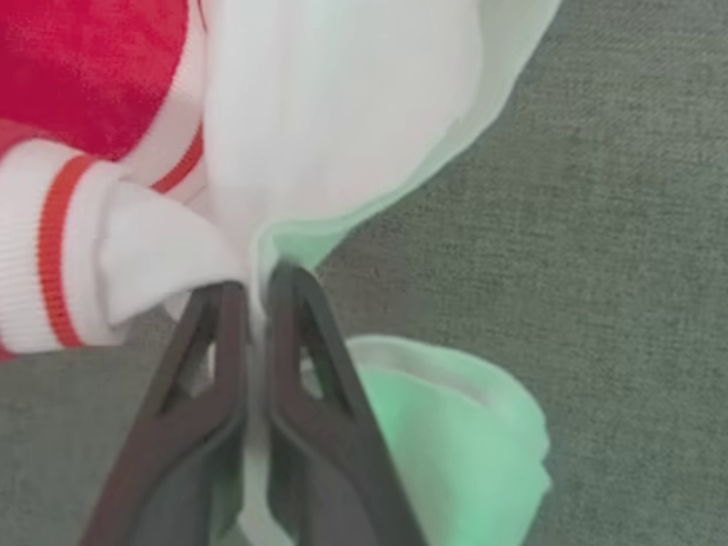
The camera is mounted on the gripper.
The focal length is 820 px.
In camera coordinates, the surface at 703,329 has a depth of sixteen centimetres.
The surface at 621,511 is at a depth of sixteen centimetres.
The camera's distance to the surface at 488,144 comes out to sixteen centimetres.
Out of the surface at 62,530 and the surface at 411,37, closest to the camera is the surface at 411,37.
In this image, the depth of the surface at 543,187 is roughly sixteen centimetres.
